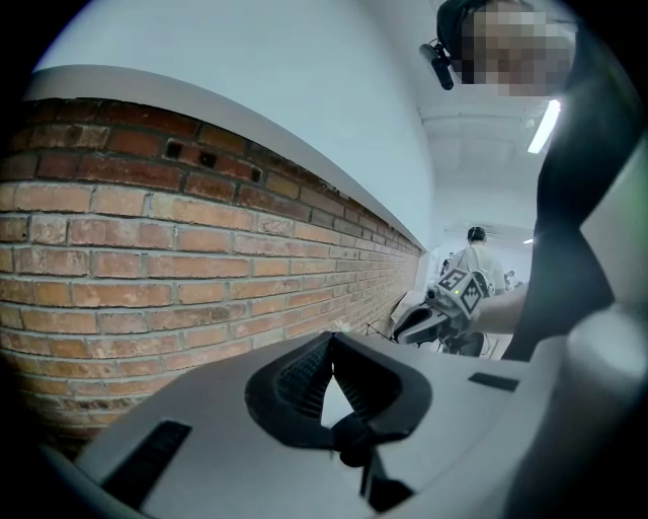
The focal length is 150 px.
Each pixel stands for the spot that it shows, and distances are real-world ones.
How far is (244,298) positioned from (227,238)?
0.529 feet

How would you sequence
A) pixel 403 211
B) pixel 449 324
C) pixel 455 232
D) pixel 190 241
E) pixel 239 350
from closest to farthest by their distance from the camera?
pixel 449 324, pixel 190 241, pixel 239 350, pixel 403 211, pixel 455 232

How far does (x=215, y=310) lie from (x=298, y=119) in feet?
1.514

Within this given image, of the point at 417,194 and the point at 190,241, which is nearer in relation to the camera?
the point at 190,241

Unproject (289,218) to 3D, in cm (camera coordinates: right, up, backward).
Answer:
(-10.8, 11.9, -43.9)

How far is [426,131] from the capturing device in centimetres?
149.5

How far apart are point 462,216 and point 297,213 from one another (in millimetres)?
3117

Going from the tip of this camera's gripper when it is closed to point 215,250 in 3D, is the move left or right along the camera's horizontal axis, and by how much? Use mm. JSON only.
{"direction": "left", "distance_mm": 256}

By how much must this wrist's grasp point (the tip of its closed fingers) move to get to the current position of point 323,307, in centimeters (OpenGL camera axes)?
(-1.6, -15.8, -52.5)

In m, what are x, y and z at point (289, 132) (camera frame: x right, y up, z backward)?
(-0.068, 0.238, -0.236)

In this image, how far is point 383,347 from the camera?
3.21 inches

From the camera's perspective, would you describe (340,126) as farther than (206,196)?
Yes

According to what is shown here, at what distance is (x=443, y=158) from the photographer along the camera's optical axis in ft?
6.521

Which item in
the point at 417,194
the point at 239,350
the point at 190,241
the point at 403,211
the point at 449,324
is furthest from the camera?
the point at 417,194

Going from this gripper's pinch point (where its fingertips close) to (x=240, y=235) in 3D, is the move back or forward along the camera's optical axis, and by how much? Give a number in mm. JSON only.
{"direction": "forward", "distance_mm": 231}

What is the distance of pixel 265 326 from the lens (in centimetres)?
42.9

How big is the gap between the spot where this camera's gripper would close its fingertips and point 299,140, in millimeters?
334

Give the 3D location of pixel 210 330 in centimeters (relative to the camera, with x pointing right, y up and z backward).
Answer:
(-28.5, -18.0, -30.4)

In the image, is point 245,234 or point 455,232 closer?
point 245,234

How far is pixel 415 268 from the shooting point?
242.3cm

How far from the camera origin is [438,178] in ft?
7.705

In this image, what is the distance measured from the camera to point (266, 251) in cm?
40.3

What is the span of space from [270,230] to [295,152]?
208 millimetres

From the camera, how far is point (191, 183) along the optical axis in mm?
237

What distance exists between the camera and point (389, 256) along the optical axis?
1.179 m

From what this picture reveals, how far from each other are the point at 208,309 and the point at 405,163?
1156 millimetres

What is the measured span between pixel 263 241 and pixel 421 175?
5.248 ft
